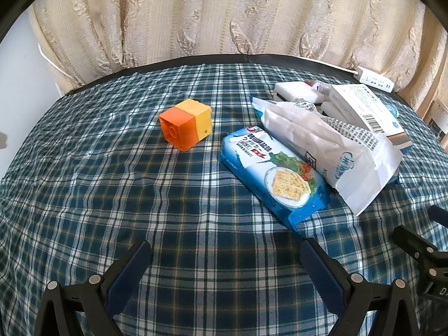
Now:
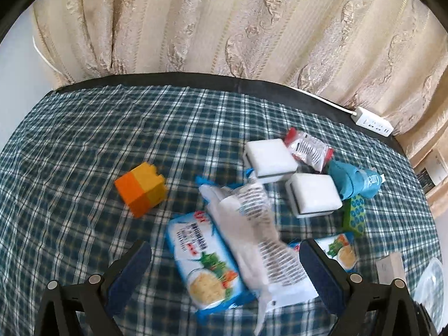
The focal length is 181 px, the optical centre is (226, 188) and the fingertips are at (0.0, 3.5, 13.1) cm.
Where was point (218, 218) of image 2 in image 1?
[275, 118]
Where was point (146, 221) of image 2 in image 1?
[195, 152]
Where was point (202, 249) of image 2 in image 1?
[268, 151]
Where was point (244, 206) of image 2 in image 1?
[298, 104]
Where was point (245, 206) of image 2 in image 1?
[299, 105]
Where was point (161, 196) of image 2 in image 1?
[208, 129]
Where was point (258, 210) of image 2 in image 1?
[311, 107]
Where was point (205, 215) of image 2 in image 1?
[257, 128]
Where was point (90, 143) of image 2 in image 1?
[118, 112]
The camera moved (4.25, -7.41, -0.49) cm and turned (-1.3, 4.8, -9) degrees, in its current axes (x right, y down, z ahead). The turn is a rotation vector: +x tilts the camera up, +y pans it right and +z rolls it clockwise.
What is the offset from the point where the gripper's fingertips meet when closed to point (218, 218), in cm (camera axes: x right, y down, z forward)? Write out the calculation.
Match in image 1: (275, 118)
Lens distortion: small
With the camera's turn undone = (275, 118) rotated by (1.3, -4.8, 9) degrees = (270, 122)
Parallax in y = 122 - 218 = -96 px
Pixels from centre = 122 - 188 = -66 px
Depth = (focal length * move down - pixels from centre * move ahead) / parallax = (181 * (-7.41) - (-66) * (-0.49)) / (-96) = (-1341.21 - 32.34) / (-96) = -1373.55 / (-96) = 14.3 cm
Right of the camera = (x - centre x) * depth / focal length = (218 - 226) * 14.3 / 181 = -0.6 cm
Down from the camera = (y - centre y) * depth / focal length = (218 - 188) * 14.3 / 181 = 2.4 cm
Offset = (right, down, depth) - fingertips = (-0.6, 2.4, 14.3) - (0.0, 3.5, 13.1) = (-0.6, -1.1, 1.2) cm
Would the fingertips close on that exact spot? maybe
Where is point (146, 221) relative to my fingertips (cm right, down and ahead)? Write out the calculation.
Match in image 1: (195, 152)
Lens distortion: small
With the camera's turn undone = (195, 152) rotated by (1.3, -4.8, 9) degrees = (186, 141)
Parallax in y = 141 - 221 = -80 px
Pixels from centre = 141 - 188 = -47 px
Depth = (focal length * move down - pixels from centre * move ahead) / parallax = (181 * (-7.41) - (-47) * (-0.49)) / (-80) = (-1341.21 - 23.03) / (-80) = -1364.24 / (-80) = 17.1 cm
Right of the camera: about -8.2 cm
Down from the camera: about 3.4 cm
Offset = (right, down, depth) - fingertips = (-8.2, 3.4, 17.1) - (0.0, 3.5, 13.1) = (-8.2, -0.1, 4.0) cm
Would the fingertips close on that exact spot? no
